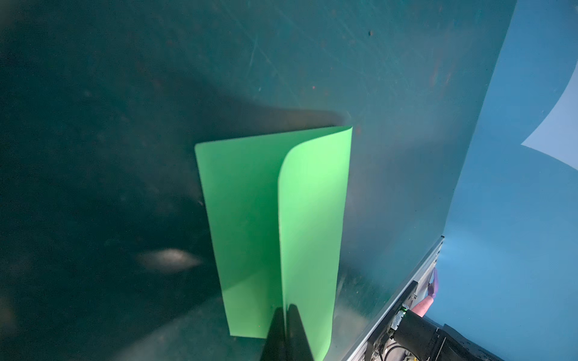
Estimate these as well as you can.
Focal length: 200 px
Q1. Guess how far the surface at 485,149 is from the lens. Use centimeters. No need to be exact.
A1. 43 centimeters

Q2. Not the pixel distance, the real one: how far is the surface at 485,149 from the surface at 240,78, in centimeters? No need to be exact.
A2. 57 centimeters

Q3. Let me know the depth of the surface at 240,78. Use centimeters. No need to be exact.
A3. 8 centimeters

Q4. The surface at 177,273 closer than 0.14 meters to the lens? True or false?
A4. true

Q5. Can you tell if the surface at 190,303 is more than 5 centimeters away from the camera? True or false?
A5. true

